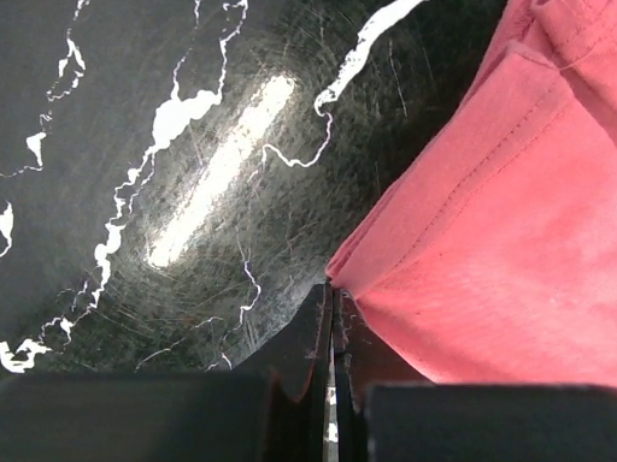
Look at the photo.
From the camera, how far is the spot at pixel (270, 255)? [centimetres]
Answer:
17.2 cm from the camera.
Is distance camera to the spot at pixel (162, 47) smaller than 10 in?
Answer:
Yes
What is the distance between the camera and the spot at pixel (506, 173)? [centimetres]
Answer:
Looks like 14.3 cm.
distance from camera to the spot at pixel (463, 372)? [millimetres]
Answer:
Close to 172 mm.
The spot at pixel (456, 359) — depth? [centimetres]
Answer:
Somewhere near 17.1 cm.
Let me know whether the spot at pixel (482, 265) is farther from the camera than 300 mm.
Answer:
No
